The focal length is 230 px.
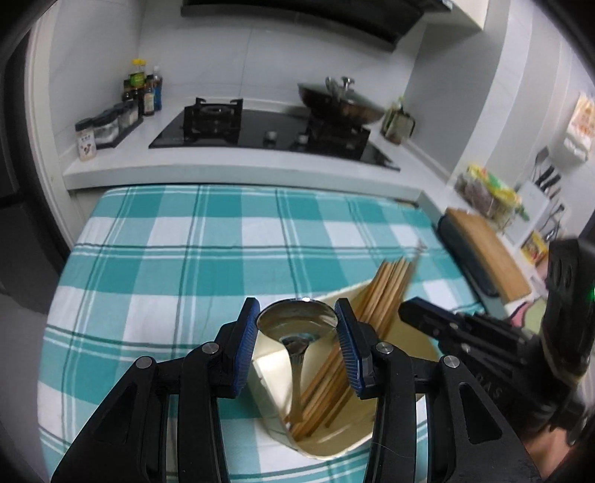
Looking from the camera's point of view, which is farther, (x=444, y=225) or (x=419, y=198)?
(x=419, y=198)

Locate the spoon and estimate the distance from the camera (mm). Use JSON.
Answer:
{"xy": [297, 327], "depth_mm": 105}

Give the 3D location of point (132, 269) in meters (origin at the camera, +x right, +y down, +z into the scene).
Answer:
(-0.261, 0.038, 0.299)

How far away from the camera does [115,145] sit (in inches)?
17.67

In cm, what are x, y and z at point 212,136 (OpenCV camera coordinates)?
(-22.6, -29.7, 54.6)

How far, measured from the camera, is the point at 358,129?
707 mm

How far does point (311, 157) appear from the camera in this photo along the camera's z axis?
57.1 centimetres

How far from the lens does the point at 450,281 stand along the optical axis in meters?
0.438

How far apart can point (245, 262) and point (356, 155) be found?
495 millimetres

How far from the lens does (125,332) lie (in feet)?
0.759

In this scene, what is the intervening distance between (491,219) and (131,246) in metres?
1.078

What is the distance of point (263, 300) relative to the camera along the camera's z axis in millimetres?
324

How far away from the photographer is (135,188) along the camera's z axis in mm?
419

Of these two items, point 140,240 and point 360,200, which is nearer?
point 140,240

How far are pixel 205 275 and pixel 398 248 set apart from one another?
395 millimetres

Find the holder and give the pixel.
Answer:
(334, 442)

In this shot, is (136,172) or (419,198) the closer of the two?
(136,172)

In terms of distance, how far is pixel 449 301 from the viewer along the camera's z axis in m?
0.390

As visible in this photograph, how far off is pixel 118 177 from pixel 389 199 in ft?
2.343
